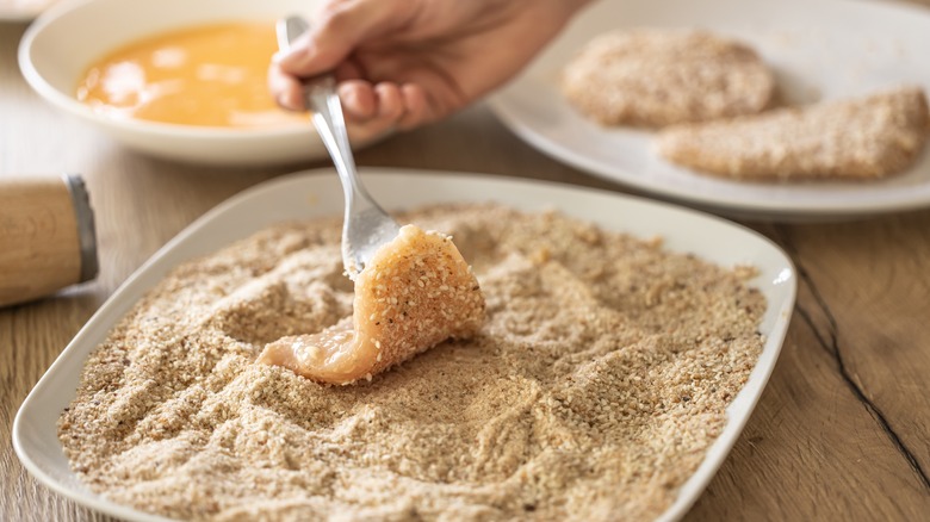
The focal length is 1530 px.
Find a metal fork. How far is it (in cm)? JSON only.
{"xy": [335, 141], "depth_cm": 74.3}
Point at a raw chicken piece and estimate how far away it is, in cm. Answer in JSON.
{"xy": [391, 311], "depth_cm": 62.7}
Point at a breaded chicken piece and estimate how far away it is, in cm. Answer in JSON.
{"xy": [810, 140], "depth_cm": 80.3}
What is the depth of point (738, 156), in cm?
79.3
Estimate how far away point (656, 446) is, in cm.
59.8
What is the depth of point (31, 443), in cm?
59.2
